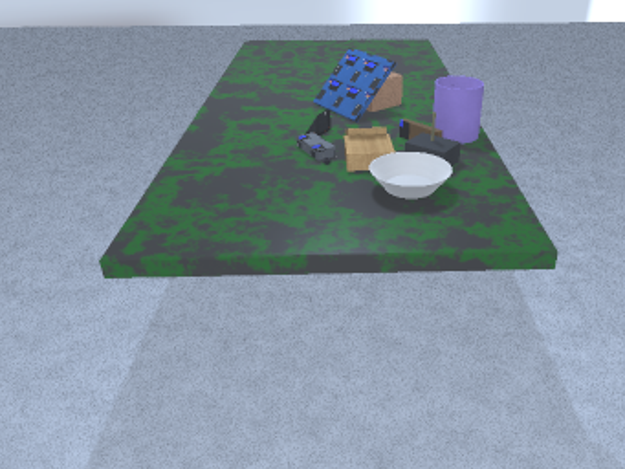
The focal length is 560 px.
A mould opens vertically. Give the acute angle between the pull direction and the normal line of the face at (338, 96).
45 degrees.
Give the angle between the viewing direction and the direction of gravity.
59 degrees.
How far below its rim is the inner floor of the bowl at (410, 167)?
1 inch.
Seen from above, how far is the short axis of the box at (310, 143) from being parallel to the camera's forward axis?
61 degrees.
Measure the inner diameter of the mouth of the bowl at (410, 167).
5 inches.
